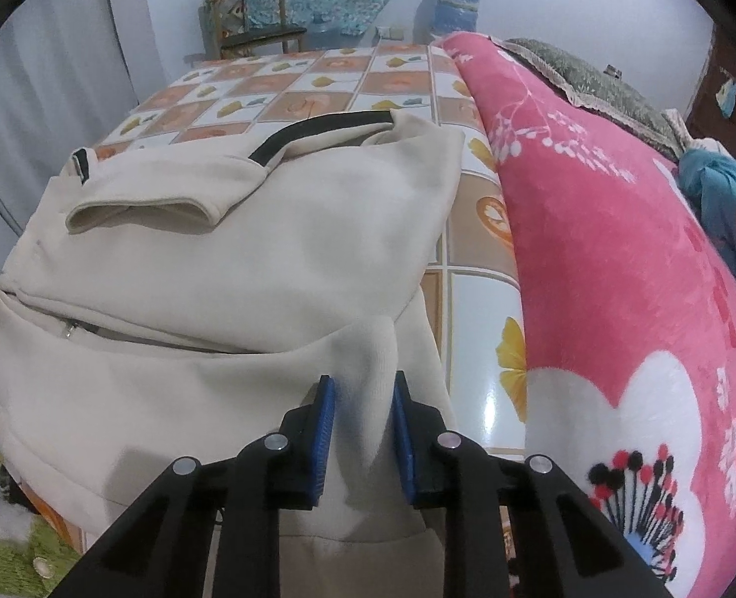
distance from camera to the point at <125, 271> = 15 cm.
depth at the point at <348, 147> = 22 cm.
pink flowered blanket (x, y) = <611, 259>
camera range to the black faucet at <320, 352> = Not in view.
